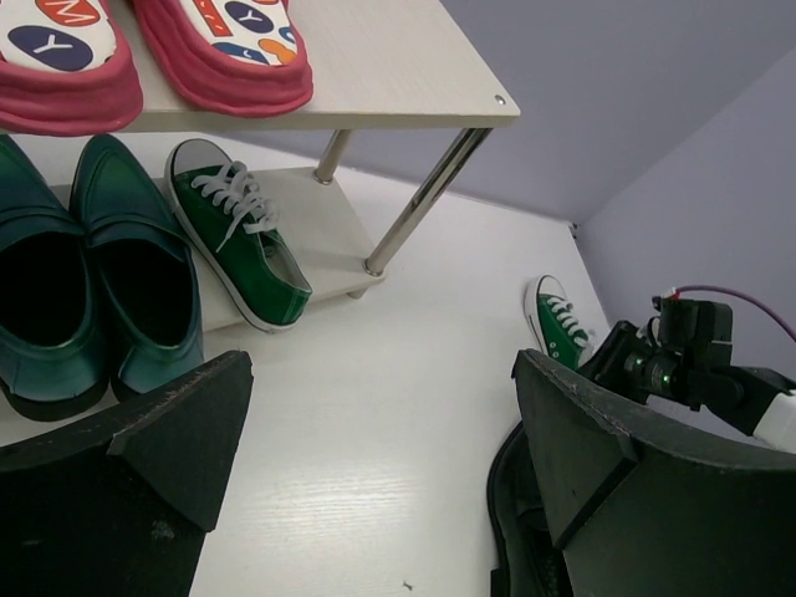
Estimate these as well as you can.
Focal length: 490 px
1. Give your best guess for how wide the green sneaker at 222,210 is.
Side to side, the width of the green sneaker at 222,210 is about 3.7 inches.
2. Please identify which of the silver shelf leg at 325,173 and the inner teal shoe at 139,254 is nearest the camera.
Of the silver shelf leg at 325,173 and the inner teal shoe at 139,254, the lower depth value goes to the inner teal shoe.
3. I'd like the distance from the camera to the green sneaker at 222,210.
The scene depth at the green sneaker at 222,210 is 20.3 inches.
